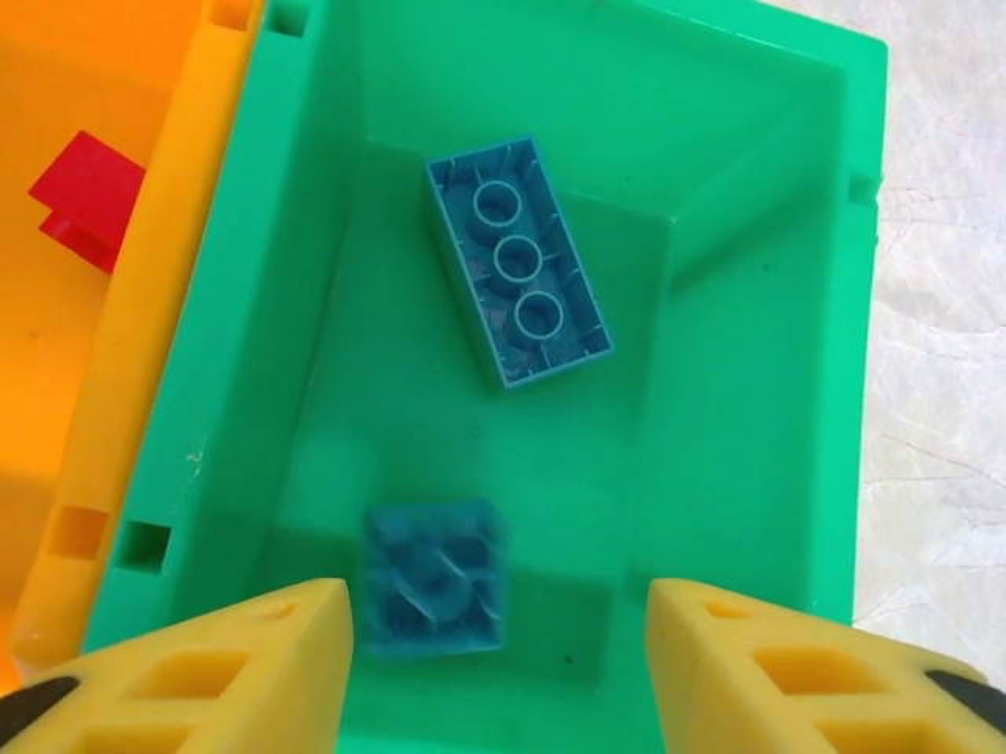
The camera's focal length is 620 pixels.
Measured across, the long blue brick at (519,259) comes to 33 millimeters.
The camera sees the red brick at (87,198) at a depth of 139 millimeters.
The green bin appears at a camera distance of 138 millimeters.
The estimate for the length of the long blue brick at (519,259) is 62 millimeters.
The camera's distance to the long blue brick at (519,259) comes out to 167 millimeters.
